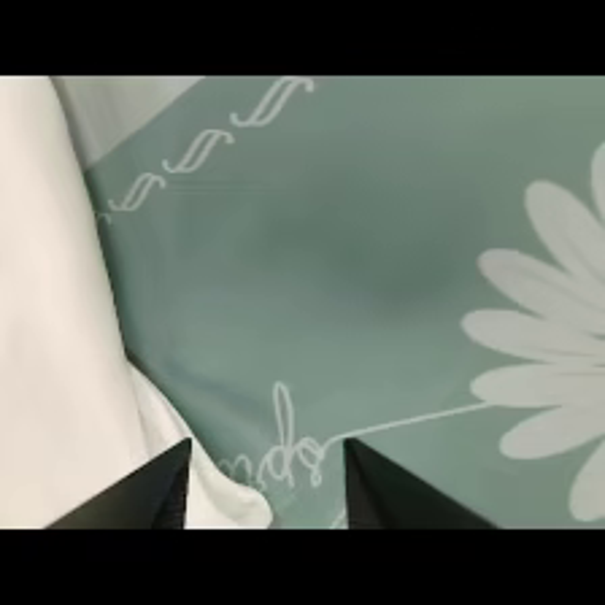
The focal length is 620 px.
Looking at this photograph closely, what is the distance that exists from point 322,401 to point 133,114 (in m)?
0.132

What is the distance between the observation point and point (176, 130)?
0.754 ft

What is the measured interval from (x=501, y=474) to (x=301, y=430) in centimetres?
7.7

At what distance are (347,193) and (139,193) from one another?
0.297 ft

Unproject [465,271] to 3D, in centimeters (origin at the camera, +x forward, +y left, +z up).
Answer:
(19.6, -6.4, 2.1)

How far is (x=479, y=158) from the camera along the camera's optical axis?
0.182 m

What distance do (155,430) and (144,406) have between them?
13 millimetres

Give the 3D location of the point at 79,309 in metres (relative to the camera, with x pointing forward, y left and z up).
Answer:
(0.289, 0.086, 0.013)

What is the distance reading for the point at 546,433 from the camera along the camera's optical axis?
0.202 metres

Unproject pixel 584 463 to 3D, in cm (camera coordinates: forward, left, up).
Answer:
(20.0, -10.3, -4.1)

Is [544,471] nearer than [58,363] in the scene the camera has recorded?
Yes

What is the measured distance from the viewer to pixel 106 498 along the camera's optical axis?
0.145m

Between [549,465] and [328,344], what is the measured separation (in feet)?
0.279

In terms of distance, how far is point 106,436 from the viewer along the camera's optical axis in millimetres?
314

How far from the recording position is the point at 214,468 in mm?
285

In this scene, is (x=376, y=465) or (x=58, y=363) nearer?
(x=376, y=465)

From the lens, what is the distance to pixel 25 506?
1.260 feet

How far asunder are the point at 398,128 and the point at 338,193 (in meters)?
0.029

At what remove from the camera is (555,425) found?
0.656 ft

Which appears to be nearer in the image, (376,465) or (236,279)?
(376,465)

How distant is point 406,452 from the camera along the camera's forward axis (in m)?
0.232
